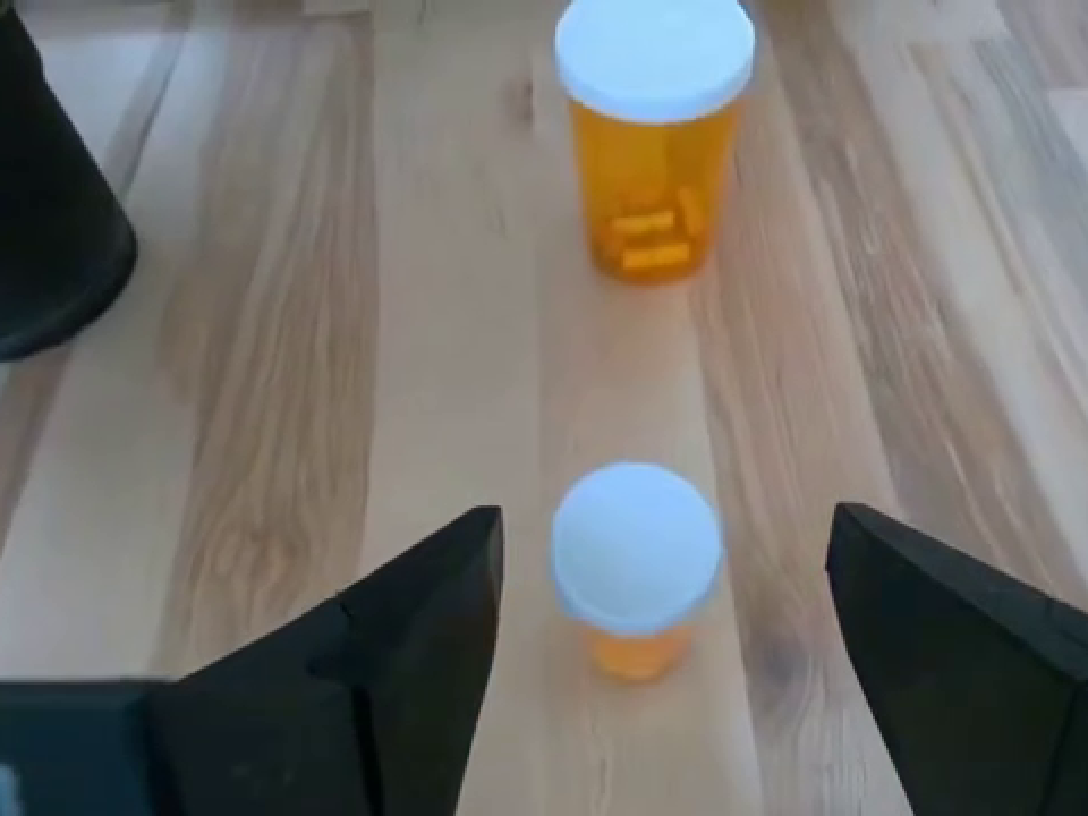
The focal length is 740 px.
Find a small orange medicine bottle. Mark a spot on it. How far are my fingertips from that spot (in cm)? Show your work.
Where the fingertips would meet: pixel (675, 538), depth ≈ 10.9 cm
Small orange medicine bottle: pixel (638, 574), depth ≈ 11.1 cm
Ahead = object depth - fingertip depth = 11.1 - 10.9 = 0.2 cm
Right of the fingertips ≈ -0.5 cm
Down from the fingertips ≈ 0.6 cm
Straight-line distance = √(ahead² + right² + down²) = √(0.2² + (-0.5)² + 0.6²) = 0.8 cm
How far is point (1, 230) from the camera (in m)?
0.177
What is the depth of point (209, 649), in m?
0.168
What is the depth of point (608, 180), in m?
0.186
